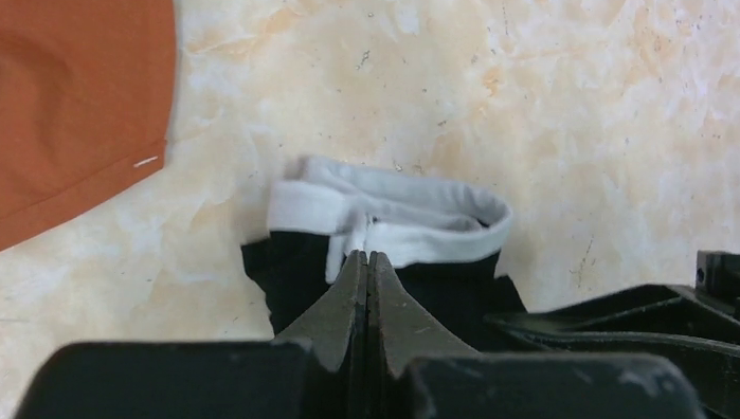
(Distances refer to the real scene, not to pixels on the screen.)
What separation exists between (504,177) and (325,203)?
0.344 ft

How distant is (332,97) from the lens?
20.5 cm

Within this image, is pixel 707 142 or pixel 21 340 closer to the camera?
pixel 21 340

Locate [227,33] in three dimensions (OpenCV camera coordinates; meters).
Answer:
(-0.059, -0.073, 0.187)

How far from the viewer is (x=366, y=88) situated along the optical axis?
21.1 cm

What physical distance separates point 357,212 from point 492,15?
131mm

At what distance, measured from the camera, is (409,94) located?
0.721 ft

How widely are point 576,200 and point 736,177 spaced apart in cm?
15.5

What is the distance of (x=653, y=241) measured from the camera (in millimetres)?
289

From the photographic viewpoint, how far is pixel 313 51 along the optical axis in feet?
0.660

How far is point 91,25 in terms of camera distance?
0.163 meters

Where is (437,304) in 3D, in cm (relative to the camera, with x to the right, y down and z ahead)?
(3.0, 4.2, 20.5)

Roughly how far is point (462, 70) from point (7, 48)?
187 millimetres

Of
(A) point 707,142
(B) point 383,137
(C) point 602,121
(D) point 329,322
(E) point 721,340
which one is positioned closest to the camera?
(D) point 329,322

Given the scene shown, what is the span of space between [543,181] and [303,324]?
0.661 ft

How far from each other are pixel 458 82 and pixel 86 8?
0.533 ft

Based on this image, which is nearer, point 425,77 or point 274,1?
point 274,1

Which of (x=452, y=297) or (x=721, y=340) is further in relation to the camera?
(x=452, y=297)

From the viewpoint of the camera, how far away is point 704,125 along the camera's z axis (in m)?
0.308

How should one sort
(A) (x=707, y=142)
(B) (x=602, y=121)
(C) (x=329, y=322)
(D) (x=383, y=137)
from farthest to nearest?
(A) (x=707, y=142), (B) (x=602, y=121), (D) (x=383, y=137), (C) (x=329, y=322)

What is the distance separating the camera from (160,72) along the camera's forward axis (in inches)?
6.81

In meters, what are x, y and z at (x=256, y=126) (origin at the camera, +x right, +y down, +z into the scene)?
(-0.048, -0.035, 0.192)

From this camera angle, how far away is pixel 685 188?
0.301 meters
